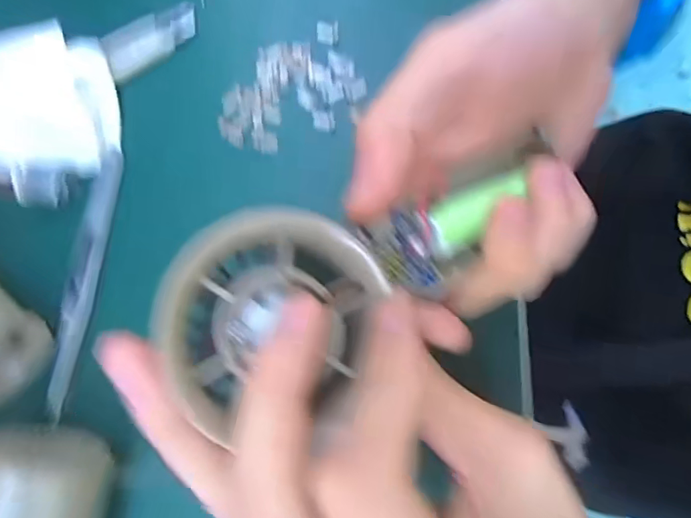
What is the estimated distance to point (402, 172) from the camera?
5.73 inches

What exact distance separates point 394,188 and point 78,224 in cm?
16.8

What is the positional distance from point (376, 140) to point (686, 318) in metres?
0.283

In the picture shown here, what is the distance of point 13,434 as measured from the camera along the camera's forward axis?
0.659ft

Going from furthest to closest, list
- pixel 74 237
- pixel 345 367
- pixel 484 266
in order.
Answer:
pixel 74 237, pixel 484 266, pixel 345 367

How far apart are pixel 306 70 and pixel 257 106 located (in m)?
0.032

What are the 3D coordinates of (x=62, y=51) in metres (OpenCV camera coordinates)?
(-0.141, -0.104, 0.238)

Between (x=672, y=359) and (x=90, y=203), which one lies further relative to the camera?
(x=672, y=359)

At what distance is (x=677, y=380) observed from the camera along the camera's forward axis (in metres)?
0.297

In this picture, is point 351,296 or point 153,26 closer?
point 351,296

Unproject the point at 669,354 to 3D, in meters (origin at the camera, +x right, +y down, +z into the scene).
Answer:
(0.203, 0.060, 0.298)

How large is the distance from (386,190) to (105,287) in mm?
153

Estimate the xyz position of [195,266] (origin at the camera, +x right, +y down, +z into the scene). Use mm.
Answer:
(-36, 2, 114)

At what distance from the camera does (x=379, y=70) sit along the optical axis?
1.132 feet

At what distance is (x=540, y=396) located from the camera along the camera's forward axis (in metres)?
0.329

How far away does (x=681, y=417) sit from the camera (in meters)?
0.307

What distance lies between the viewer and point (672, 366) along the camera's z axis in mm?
298

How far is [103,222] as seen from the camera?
0.234 meters

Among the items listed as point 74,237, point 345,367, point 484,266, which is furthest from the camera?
point 74,237

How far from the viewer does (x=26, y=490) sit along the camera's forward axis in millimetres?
173

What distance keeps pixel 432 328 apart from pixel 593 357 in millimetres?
220

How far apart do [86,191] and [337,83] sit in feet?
0.448

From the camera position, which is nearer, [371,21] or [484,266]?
[484,266]
